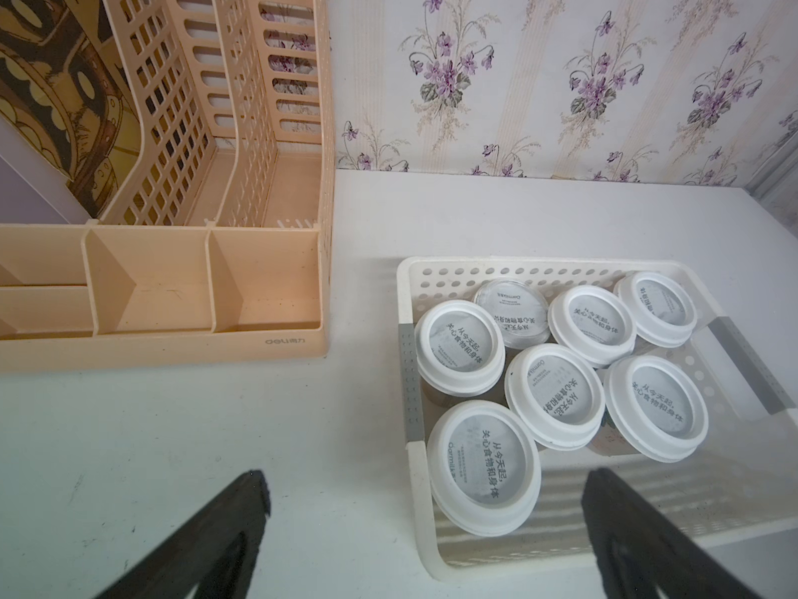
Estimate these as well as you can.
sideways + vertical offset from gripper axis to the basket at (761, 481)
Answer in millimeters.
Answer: right by 263 millimeters, then down by 154 millimeters
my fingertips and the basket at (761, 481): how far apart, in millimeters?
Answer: 324 millimeters
